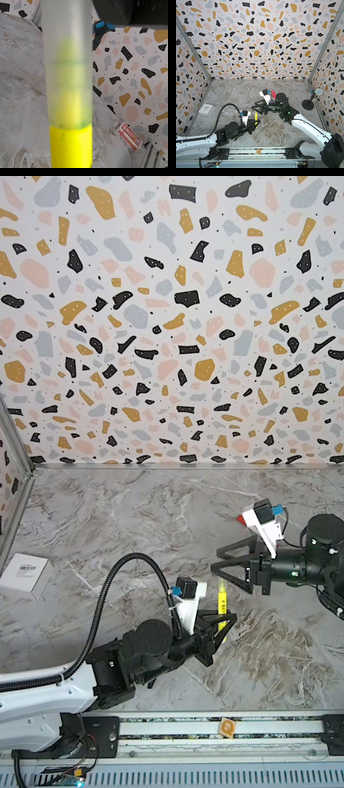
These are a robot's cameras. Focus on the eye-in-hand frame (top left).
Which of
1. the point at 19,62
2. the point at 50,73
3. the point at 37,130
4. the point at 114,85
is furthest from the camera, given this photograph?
the point at 114,85

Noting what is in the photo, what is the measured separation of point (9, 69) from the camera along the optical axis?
0.44 meters

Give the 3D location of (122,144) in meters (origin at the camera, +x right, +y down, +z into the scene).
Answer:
(0.124, 0.183, 0.521)

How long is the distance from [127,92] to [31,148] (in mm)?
474

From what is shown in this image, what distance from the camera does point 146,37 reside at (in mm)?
639

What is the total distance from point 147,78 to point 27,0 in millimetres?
585

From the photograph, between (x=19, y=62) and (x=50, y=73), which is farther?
(x=19, y=62)

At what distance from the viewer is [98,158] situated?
1.339 ft

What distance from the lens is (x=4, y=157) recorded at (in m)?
0.27

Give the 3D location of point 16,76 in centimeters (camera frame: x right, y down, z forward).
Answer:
(-17.8, -1.5, 43.7)

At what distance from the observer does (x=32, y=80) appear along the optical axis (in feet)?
1.52

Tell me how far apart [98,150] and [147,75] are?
0.35m

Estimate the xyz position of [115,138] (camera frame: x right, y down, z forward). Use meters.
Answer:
(0.099, 0.164, 0.521)

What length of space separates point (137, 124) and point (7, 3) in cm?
69.3

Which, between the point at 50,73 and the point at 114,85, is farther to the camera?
the point at 114,85

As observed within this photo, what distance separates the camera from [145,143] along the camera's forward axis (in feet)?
2.16

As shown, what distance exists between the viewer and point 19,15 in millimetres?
772

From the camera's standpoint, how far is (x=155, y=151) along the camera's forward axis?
24.63 inches

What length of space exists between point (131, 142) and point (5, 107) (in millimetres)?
397

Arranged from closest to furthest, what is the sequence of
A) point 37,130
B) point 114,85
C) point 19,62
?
point 37,130 < point 19,62 < point 114,85

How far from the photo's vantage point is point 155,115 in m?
0.64

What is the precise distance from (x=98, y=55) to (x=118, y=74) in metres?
0.11
